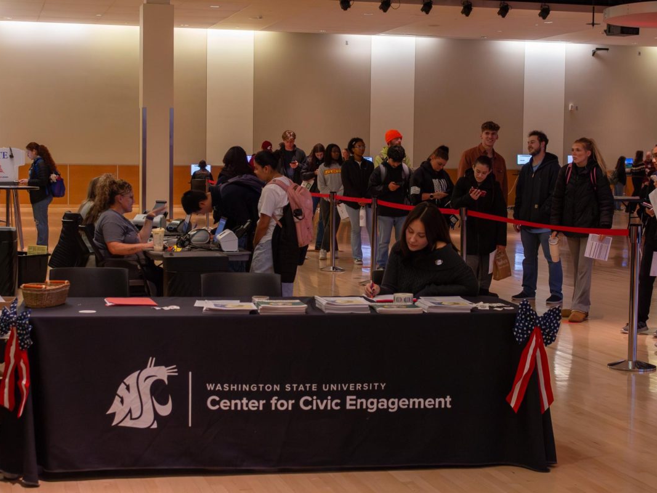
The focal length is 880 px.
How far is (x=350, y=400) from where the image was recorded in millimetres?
3769

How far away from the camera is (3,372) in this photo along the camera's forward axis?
145 inches

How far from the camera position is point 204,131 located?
1923cm

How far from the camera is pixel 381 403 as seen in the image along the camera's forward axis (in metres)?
3.79

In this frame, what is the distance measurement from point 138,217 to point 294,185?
235 centimetres

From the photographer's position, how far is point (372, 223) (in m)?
9.33

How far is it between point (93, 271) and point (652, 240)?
13.7 feet

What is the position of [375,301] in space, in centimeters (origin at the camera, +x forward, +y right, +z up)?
(410, 22, -26)

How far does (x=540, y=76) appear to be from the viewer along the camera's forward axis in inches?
839

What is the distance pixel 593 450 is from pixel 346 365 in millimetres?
1331

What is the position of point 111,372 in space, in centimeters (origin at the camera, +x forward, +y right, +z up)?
(364, -90, -52)

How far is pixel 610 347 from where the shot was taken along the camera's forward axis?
6.39 metres

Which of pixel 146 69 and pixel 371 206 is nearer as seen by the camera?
pixel 371 206

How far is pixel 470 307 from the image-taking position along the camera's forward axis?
12.7 ft

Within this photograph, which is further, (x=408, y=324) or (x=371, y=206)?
(x=371, y=206)

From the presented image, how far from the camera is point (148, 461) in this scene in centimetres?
369

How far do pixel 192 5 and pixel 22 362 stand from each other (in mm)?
11944

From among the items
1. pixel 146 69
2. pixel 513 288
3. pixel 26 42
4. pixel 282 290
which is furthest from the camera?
pixel 26 42

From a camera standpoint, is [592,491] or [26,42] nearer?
[592,491]

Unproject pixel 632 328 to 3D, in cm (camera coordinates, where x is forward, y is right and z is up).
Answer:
(567, 197, -53)

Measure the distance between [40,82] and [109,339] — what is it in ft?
51.9

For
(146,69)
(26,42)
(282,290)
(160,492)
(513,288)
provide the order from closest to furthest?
(160,492)
(282,290)
(513,288)
(146,69)
(26,42)

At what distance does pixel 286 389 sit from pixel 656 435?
199 centimetres
